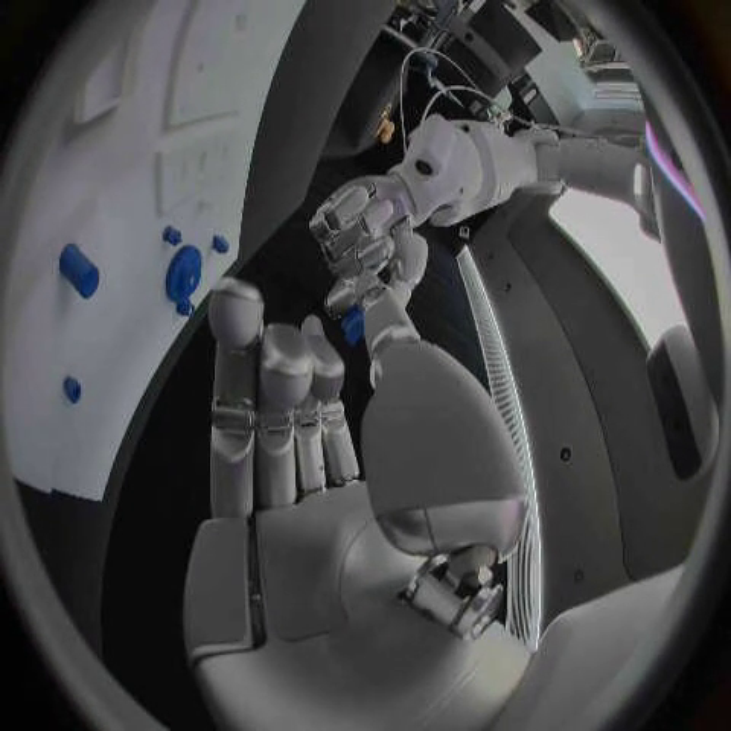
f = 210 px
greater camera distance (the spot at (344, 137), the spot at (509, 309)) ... the spot at (509, 309)
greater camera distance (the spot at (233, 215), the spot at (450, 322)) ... the spot at (450, 322)
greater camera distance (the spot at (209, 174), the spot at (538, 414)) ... the spot at (538, 414)
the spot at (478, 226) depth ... 2.44 meters
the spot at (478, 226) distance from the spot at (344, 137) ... 2.41 meters
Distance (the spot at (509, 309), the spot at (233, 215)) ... 2.26 meters
